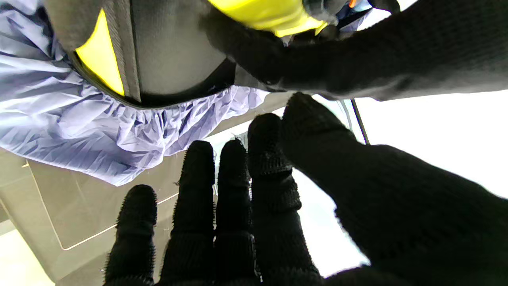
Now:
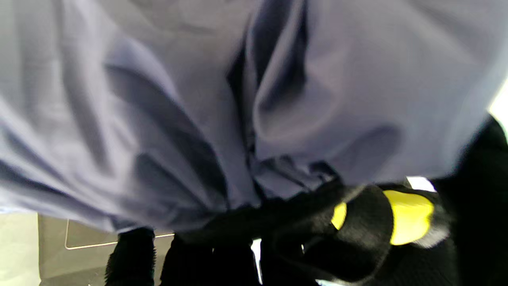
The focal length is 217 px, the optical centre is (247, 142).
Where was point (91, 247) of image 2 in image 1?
[87, 240]
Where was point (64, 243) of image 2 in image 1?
[60, 246]
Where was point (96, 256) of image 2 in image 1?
[97, 246]
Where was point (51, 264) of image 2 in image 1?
[57, 269]
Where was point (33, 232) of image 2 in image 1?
[24, 249]
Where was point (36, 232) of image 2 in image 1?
[27, 248]
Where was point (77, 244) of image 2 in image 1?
[73, 242]
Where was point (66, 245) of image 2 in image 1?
[63, 247]
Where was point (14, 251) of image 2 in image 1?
[16, 270]
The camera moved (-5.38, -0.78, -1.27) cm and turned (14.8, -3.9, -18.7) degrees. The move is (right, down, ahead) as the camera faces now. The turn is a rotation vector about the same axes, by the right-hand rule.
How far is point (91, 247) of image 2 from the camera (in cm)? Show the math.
In image 1: (87, 240)
Lens distortion: small
Without the rotation = (87, 240) rotated by (-14.8, 3.9, 18.7) degrees = (57, 246)
Disparity in x = 57 - 91 = -34 px
Pixels from centre = 57 - 247 = -190 px
Depth = (focal length · move right - pixels from centre · move ahead) / disparity = (217 · (-5.38) - (-190) · (-1.27)) / (-34) = (-1167.46 - 241.3) / (-34) = -1408.76 / (-34) = 41.4 cm
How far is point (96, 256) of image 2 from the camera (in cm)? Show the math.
In image 1: (97, 246)
Lens distortion: small
Without the rotation = (97, 246) rotated by (-14.8, 3.9, 18.7) degrees = (63, 256)
Disparity in x = 63 - 96 = -33 px
Pixels from centre = 63 - 247 = -184 px
Depth = (focal length · move right - pixels from centre · move ahead) / disparity = (217 · (-5.38) - (-184) · (-1.27)) / (-33) = (-1167.46 - 233.68) / (-33) = -1401.14 / (-33) = 42.5 cm
